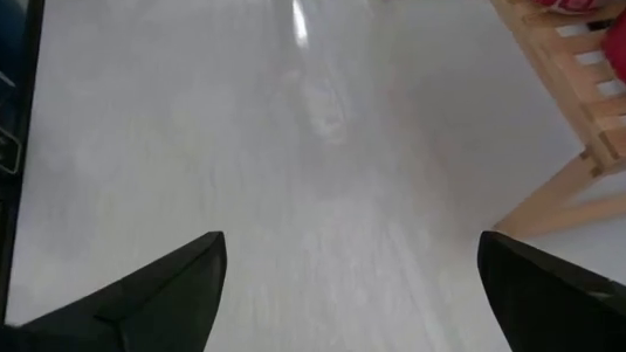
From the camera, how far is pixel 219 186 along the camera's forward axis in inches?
16.06

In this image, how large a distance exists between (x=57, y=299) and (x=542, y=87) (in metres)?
0.580

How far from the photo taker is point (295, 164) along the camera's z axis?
16.46 inches

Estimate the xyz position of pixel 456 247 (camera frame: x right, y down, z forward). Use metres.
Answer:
(0.142, 0.071, 0.369)

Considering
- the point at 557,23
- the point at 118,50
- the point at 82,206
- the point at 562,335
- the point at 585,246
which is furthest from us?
the point at 118,50

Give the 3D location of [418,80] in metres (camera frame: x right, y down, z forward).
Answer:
(0.131, -0.119, 0.472)

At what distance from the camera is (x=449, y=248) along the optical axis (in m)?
0.369

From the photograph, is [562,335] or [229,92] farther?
[229,92]

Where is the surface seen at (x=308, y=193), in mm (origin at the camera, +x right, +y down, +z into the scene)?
(-5, 19, 401)

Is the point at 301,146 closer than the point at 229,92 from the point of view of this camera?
Yes

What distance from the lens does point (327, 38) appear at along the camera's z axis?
0.509 m

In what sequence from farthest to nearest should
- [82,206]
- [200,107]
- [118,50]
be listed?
1. [118,50]
2. [200,107]
3. [82,206]

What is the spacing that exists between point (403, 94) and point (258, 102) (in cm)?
17.6

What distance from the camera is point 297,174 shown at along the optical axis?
1.353 ft

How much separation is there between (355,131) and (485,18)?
0.266 m

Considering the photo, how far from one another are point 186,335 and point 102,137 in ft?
1.412

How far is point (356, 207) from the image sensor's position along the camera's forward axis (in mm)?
392

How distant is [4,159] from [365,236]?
1.267ft

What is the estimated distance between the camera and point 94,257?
0.374 meters

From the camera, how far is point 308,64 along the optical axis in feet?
1.599

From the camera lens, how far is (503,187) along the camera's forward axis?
1.309ft

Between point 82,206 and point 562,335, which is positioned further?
point 82,206

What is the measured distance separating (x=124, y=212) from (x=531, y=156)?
0.445 m
